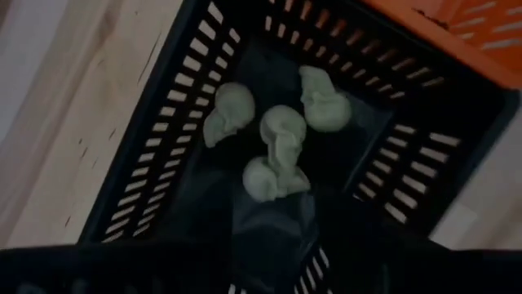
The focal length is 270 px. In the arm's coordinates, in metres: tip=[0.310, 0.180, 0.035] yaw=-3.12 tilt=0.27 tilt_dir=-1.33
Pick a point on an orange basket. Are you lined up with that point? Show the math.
Orange basket: at (483, 21)
Spot straight below the gripper: (286, 185)
Gap right in the picture ≈ 0.080 m
Gap up in the picture ≈ 0.070 m
Picture right, in the arm's axes = (cos(yaw), sin(yaw)) = (cos(-3.12), sin(-3.12)) = (-1.000, -0.022)
Picture up, in the arm's axes = (-sin(yaw), cos(yaw)) = (0.022, -1.000)
Move = gap right * picture right + gap up * picture up = 0.080 * (-1.000, -0.022) + 0.070 * (0.022, -1.000) = (-0.078, -0.072) m
Goal = tip + move = (0.310, 0.180) + (-0.078, -0.072) = (0.232, 0.108) m
Distance to move = sqrt((-0.078)^2 + (-0.072)^2) = 0.106 m
Lined up (within 0.02 m)? 0.106 >= 0.02, so no
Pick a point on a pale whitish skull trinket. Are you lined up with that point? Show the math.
Pale whitish skull trinket: at (232, 113)
Spot straight below the gripper: (286, 185)
Gap right in the picture ≈ -0.025 m
Gap up in the picture ≈ 0.035 m
Picture right, in the arm's axes = (cos(yaw), sin(yaw)) = (cos(-3.12), sin(-3.12)) = (-1.000, -0.022)
Picture up, in the arm's axes = (-sin(yaw), cos(yaw)) = (0.022, -1.000)
Move = gap right * picture right + gap up * picture up = -0.025 * (-1.000, -0.022) + 0.035 * (0.022, -1.000) = (0.026, -0.034) m
Goal = tip + move = (0.310, 0.180) + (0.026, -0.034) = (0.336, 0.146) m
Distance to move = sqrt(0.026^2 + (-0.034)^2) = 0.043 m
Lined up (within 0.02 m)? 0.043 >= 0.02, so no
